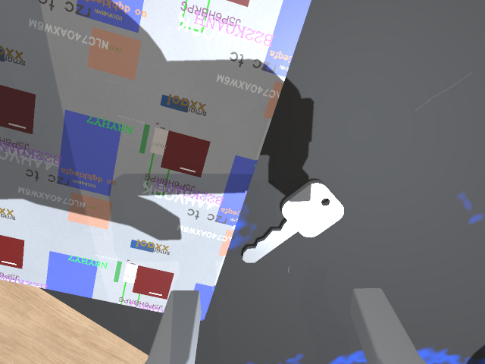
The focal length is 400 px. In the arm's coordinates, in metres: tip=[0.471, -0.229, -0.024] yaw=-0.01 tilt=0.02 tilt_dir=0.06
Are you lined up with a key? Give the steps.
Key: at (300, 218)
Going straight down, the gripper lands at: (264, 215)
Gap right in the image ~ 0.017 m
Gap up in the image ~ 0.000 m
Image right, in the arm's axes = (cos(yaw), sin(yaw)) = (cos(-0.01), sin(-0.01)) = (1.000, -0.010)
Image up, in the arm's axes = (-sin(yaw), cos(yaw)) = (0.010, 1.000)
Move = gap right * image right + gap up * image up = 0.017 * (1.000, -0.010) + 0.000 * (0.010, 1.000) = (0.017, 0.000) m
Goal = tip + move = (0.471, -0.229) + (0.017, 0.000) = (0.488, -0.229) m
Distance to move = sqrt(0.017**2 + 0.000**2) = 0.017 m
Lined up (within 0.02 m)? 0.017 < 0.02, so yes
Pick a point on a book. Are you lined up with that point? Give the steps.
Book: at (133, 139)
Going straight down, the gripper lands at: (264, 215)
Gap right in the image ~ -0.050 m
Gap up in the image ~ 0.047 m
Image right, in the arm's axes = (cos(yaw), sin(yaw)) = (cos(-0.01), sin(-0.01)) = (1.000, -0.010)
Image up, in the arm's axes = (-sin(yaw), cos(yaw)) = (0.010, 1.000)
Move = gap right * image right + gap up * image up = -0.050 * (1.000, -0.010) + 0.047 * (0.010, 1.000) = (-0.050, 0.048) m
Goal = tip + move = (0.471, -0.229) + (-0.050, 0.048) = (0.421, -0.181) m
Distance to move = sqrt((-0.050)**2 + 0.048**2) = 0.069 m
Lined up (within 0.02 m)? 0.069 >= 0.02, so no
